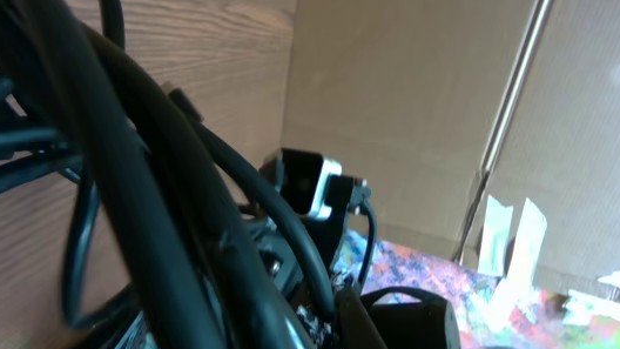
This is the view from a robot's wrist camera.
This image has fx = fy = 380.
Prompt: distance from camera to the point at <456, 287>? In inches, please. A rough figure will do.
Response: 33in

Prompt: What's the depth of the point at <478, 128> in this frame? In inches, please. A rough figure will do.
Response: 28in

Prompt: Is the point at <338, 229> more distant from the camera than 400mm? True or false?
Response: false

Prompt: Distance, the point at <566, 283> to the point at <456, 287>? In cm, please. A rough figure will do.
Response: 22cm

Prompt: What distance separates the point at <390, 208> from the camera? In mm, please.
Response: 819mm

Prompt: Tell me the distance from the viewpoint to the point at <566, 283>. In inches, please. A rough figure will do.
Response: 29in

